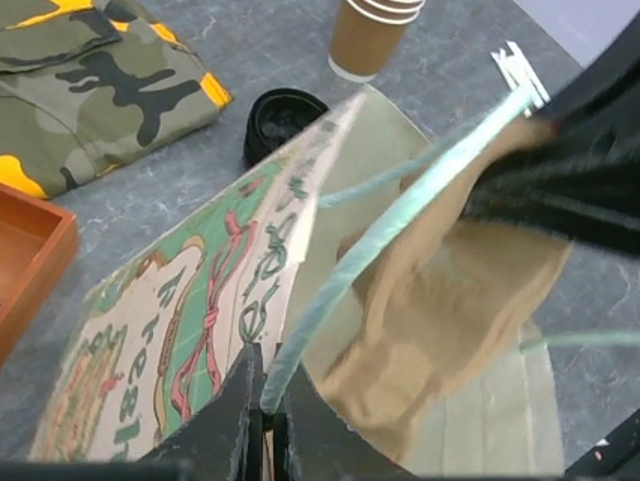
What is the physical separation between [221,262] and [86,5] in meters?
0.487

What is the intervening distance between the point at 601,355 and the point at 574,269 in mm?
98

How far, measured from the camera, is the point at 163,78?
0.564m

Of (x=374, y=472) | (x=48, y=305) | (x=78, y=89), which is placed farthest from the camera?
(x=78, y=89)

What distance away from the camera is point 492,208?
9.10 inches

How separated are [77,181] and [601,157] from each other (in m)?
0.431

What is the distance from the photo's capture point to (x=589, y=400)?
1.782 feet

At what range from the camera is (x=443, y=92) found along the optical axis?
0.748m

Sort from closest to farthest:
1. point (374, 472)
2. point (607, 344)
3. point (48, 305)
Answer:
point (374, 472), point (48, 305), point (607, 344)

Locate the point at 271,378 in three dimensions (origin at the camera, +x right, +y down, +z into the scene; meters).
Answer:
(-0.010, 0.027, 0.115)

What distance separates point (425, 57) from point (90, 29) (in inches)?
16.41

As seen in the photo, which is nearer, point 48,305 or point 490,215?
point 490,215

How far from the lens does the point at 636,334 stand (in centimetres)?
60.8

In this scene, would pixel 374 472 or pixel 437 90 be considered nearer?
pixel 374 472

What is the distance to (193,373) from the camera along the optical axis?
17.7cm

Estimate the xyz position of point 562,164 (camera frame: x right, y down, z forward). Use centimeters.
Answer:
(7.7, -2.4, 19.5)

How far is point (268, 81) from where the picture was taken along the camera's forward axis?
664 millimetres

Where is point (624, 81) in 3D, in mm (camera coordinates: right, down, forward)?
(88, -46, 181)

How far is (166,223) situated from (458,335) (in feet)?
1.128

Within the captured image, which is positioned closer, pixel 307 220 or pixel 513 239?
pixel 307 220

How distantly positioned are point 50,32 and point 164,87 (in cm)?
11.8

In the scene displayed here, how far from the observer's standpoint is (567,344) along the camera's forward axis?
1.879 ft

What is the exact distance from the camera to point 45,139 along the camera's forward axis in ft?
1.600
